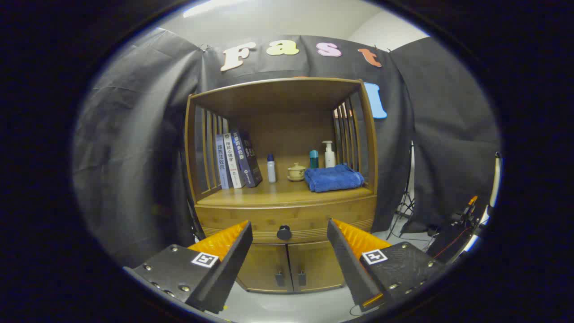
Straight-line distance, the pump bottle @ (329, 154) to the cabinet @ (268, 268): fifty-nine centimetres.
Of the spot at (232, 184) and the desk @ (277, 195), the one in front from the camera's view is the desk @ (277, 195).
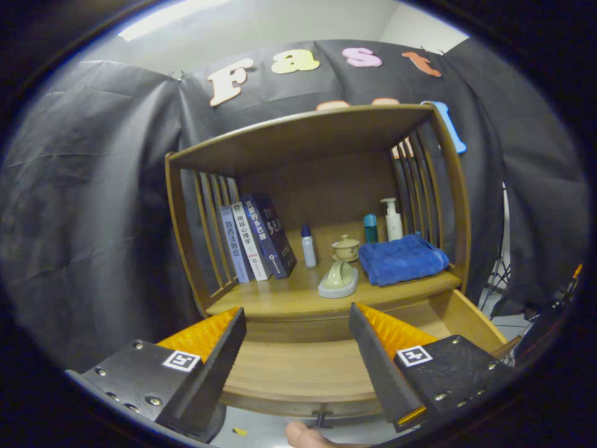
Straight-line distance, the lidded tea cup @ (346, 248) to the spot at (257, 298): twenty-nine centimetres.
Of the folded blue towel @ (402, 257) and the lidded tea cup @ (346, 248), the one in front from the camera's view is the folded blue towel.
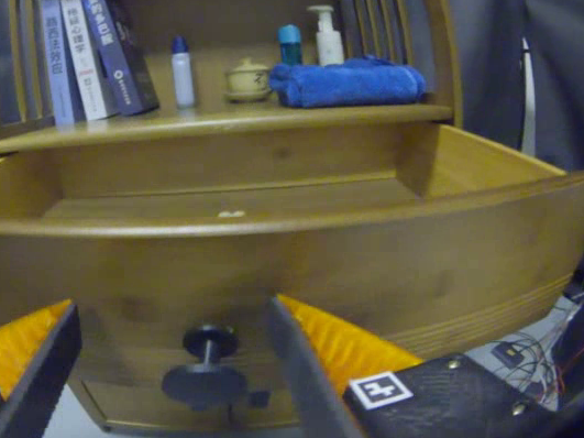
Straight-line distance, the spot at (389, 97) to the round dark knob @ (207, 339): thirty-seven centimetres.
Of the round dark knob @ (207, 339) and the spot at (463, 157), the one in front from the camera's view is the round dark knob @ (207, 339).
